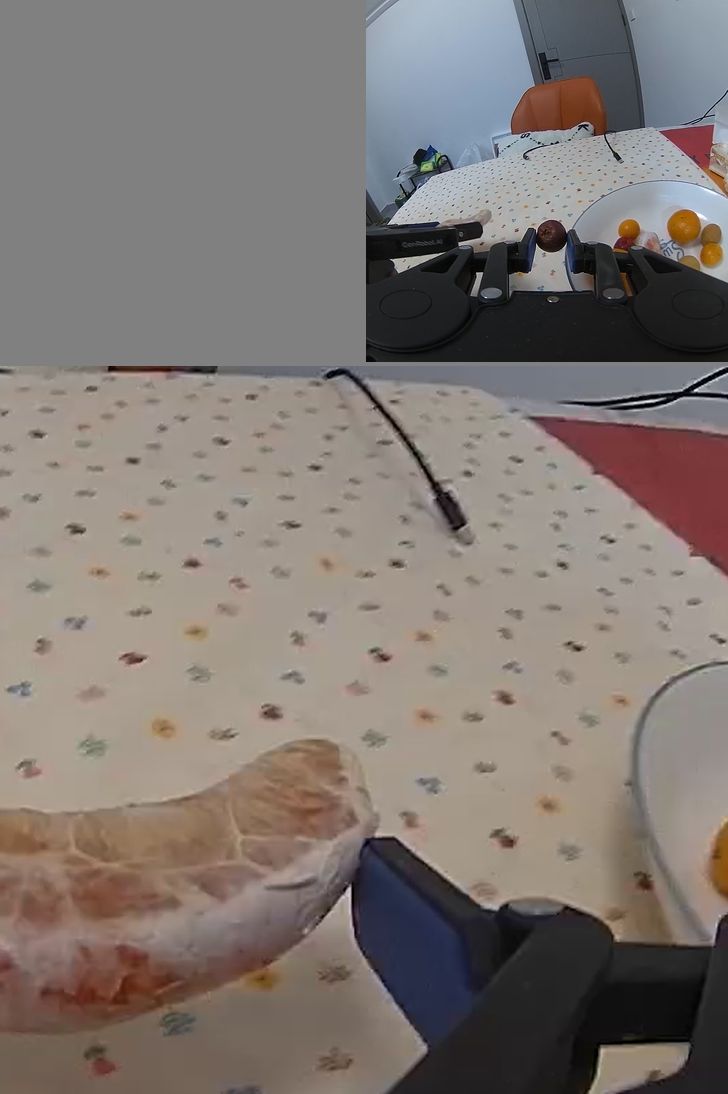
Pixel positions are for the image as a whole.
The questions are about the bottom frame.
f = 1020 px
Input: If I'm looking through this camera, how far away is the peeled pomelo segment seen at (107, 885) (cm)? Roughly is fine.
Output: Roughly 13 cm.
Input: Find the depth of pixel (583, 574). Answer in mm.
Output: Roughly 451 mm.
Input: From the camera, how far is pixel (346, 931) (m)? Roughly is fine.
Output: Roughly 0.25 m.
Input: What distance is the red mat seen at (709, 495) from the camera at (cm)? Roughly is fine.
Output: Roughly 61 cm.
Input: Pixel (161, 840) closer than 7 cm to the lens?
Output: No.
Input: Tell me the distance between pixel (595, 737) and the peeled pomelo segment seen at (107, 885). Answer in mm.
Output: Roughly 247 mm.
